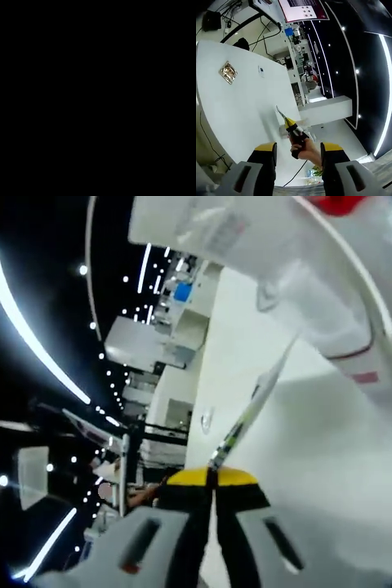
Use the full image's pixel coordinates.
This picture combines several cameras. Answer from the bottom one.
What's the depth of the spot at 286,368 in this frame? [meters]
0.188 m.
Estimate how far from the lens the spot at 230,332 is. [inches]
15.8 in.
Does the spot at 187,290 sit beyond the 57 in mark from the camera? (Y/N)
Y.
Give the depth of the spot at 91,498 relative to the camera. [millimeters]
3911 mm.
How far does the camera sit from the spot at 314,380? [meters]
0.142 m.
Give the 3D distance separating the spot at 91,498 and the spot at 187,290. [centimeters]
617.4 cm.
